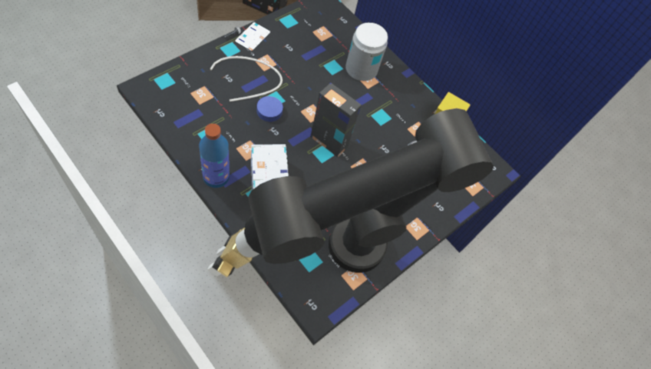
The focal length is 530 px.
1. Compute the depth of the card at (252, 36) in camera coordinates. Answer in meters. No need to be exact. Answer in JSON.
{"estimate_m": 1.4}
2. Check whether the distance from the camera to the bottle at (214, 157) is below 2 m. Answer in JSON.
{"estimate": true}
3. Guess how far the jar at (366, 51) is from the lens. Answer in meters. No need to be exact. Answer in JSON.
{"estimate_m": 1.3}
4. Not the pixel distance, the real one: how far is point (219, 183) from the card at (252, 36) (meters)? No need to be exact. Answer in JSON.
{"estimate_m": 0.5}
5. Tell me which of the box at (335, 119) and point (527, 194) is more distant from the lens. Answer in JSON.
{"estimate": "point (527, 194)"}
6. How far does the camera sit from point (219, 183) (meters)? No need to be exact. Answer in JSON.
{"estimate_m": 1.2}
